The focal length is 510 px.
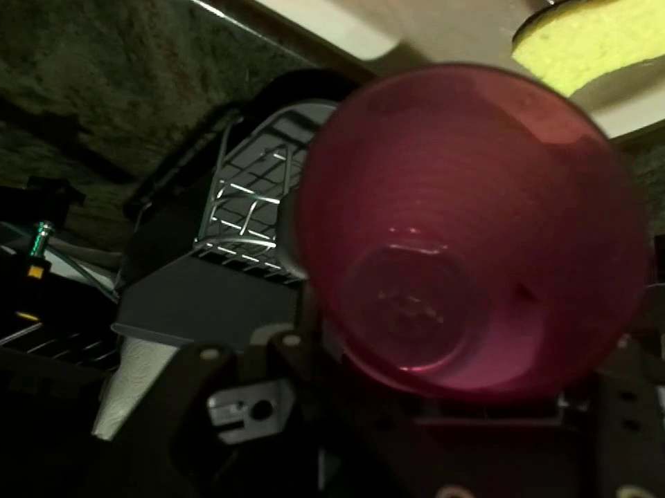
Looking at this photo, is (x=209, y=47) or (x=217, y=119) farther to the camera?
(x=217, y=119)

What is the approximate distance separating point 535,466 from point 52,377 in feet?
1.372

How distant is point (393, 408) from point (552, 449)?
28mm

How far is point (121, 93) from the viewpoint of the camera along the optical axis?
0.413 m

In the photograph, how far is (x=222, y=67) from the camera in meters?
0.363

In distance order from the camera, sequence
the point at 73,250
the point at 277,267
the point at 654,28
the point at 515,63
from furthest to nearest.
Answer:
the point at 73,250, the point at 277,267, the point at 515,63, the point at 654,28

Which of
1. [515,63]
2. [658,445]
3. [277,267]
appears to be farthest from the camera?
[277,267]

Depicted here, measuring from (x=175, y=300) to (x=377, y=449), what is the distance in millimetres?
561

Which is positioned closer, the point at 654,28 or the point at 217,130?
the point at 654,28

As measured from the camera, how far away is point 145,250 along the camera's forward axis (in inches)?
19.43

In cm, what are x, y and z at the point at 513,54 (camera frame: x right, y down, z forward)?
(13.2, -14.2, 37.5)

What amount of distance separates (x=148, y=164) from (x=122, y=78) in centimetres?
14.5

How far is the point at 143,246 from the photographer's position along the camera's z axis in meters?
0.504

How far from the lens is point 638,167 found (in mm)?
399

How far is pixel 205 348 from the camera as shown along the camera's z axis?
11.5 cm

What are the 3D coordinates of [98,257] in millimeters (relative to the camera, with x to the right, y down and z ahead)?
(-433, 16, 935)

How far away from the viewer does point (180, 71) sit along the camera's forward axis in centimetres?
37.5

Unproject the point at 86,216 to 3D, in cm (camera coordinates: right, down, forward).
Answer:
(-35.2, -4.6, 72.4)

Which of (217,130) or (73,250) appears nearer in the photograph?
(217,130)

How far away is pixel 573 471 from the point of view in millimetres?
83

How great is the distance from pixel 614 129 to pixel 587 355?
372mm

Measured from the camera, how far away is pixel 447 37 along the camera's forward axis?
367mm

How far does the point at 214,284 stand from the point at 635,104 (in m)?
0.481
